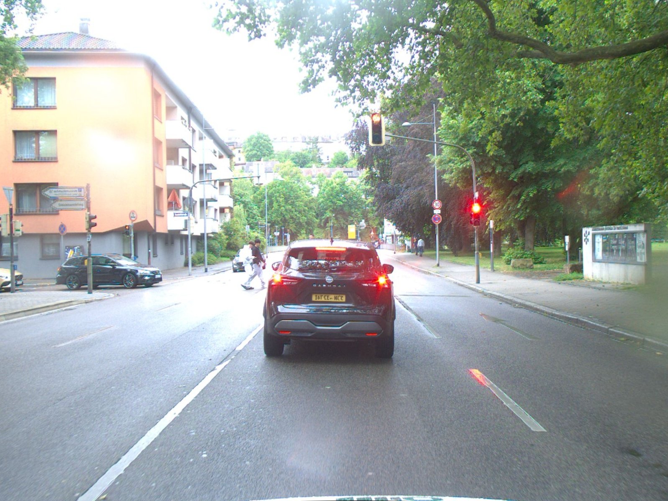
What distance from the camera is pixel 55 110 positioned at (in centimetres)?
3759

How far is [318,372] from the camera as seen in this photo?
27.5ft

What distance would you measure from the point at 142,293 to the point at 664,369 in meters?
19.9

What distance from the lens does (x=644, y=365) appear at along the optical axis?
899cm

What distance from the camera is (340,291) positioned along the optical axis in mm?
8807

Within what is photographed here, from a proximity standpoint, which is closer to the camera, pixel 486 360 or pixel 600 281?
pixel 486 360

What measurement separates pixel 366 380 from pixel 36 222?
1343 inches

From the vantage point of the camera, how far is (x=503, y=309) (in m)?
17.2

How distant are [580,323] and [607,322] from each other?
119cm

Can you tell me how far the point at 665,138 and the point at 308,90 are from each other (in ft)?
42.8

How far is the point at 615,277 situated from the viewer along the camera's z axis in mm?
22062

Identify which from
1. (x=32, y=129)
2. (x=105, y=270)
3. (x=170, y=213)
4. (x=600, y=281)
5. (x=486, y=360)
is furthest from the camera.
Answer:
(x=170, y=213)

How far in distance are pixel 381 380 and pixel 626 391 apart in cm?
271

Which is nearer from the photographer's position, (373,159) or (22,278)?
(22,278)

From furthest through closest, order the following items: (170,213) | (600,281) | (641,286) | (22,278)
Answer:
1. (170,213)
2. (22,278)
3. (600,281)
4. (641,286)

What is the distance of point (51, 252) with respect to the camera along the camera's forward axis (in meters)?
38.4

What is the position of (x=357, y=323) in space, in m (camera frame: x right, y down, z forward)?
(0.31, 0.90, 8.71)

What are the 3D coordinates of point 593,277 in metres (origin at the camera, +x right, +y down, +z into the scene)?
(9.34, 0.93, 23.95)

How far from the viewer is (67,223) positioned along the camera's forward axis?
124ft

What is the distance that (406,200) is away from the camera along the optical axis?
190ft

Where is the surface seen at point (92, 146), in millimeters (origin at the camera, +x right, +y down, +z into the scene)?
(-13330, -5502, 37683)

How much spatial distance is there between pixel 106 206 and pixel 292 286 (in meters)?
31.3

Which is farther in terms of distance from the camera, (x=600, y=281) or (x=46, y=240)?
(x=46, y=240)
